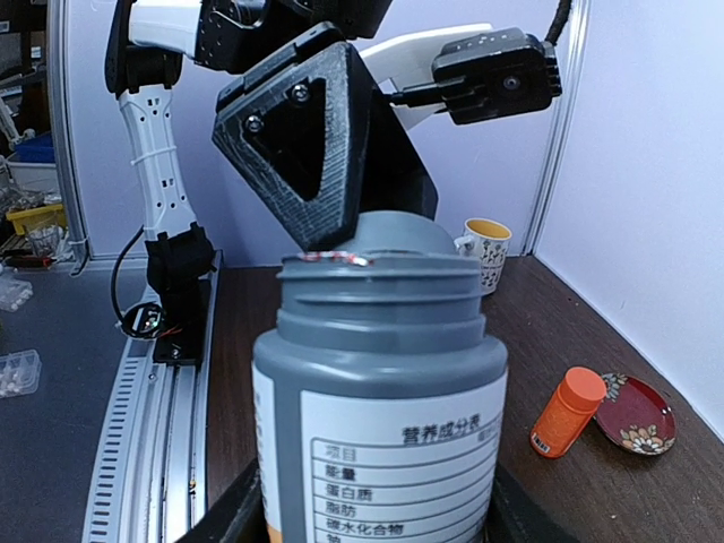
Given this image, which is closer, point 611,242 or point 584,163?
point 611,242

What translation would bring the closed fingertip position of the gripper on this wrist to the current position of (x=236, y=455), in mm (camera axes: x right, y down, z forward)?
(-140, 143, 266)

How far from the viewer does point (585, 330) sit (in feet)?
2.026

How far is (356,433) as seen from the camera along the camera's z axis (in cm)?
5.2

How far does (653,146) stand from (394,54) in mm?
663

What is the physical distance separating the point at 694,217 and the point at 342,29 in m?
0.640

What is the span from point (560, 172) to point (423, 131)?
1.186 feet

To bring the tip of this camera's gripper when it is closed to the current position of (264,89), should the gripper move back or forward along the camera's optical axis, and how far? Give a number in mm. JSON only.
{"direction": "forward", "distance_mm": 40}

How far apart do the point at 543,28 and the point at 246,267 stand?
2.597ft

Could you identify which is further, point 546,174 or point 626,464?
point 546,174

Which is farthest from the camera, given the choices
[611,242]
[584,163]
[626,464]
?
[584,163]

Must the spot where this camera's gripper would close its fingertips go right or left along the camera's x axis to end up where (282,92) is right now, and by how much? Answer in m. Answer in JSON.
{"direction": "left", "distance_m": 0.033}

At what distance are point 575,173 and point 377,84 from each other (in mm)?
765

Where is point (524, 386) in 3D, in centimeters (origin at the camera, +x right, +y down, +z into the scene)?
(22.0, 16.5, 49.2)

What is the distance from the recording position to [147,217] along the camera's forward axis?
418 mm

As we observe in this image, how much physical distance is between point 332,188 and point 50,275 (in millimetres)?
758

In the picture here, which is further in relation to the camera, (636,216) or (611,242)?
(611,242)

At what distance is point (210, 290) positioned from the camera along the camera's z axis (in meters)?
0.611

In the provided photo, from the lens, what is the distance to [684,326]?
499 mm

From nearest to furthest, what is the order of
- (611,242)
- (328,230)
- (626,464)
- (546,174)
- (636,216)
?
(328,230), (626,464), (636,216), (611,242), (546,174)

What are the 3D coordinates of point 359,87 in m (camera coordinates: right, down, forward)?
(-0.003, -0.063, 0.124)

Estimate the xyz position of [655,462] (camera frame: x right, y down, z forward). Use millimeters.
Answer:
(383, 257, 365)

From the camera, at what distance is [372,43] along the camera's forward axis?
0.596 meters

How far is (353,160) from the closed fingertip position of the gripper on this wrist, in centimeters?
8.9

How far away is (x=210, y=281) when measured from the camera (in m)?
0.629

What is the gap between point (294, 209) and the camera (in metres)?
0.110

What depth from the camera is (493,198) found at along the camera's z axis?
84.1cm
